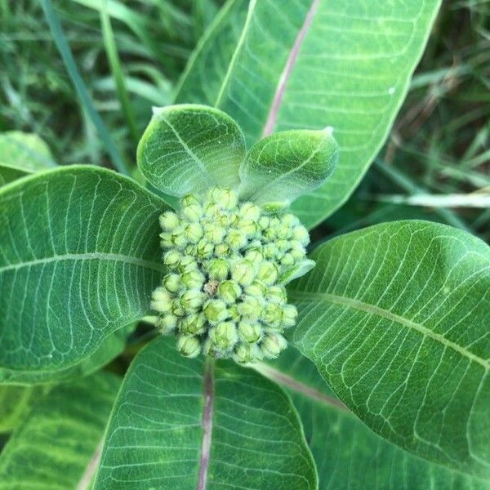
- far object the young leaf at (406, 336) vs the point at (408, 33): The point at (408, 33)
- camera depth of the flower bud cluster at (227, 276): 11.2 in
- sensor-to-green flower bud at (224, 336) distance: 10.9 in
